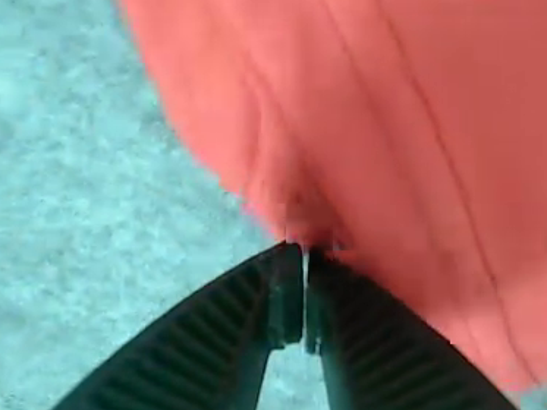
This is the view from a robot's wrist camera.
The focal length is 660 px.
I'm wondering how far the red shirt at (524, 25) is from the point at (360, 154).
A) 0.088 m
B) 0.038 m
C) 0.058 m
B) 0.038 m
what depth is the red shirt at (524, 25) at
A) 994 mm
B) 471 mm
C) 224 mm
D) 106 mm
D) 106 mm
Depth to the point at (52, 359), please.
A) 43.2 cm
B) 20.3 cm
B) 20.3 cm
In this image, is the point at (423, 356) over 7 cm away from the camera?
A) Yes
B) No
A) Yes
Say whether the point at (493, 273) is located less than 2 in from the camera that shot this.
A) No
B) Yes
A) No
